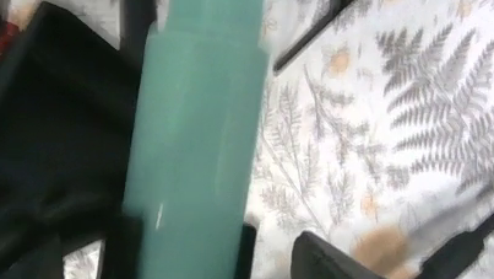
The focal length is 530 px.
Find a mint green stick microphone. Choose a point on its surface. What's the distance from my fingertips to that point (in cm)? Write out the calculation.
Where the fingertips would meet: at (176, 243), depth ≈ 14.9 cm
Mint green stick microphone: at (205, 70), depth ≈ 12.7 cm
Ahead = object depth - fingertip depth = 12.7 - 14.9 = -2.2 cm
Right of the fingertips ≈ 0.7 cm
Down from the fingertips ≈ -4.4 cm
Distance = √(ahead² + right² + down²) = √((-2.2)² + 0.7² + (-4.4)²) = 5.0 cm
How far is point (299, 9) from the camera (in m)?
0.34
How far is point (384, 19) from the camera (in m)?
0.35
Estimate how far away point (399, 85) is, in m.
0.36
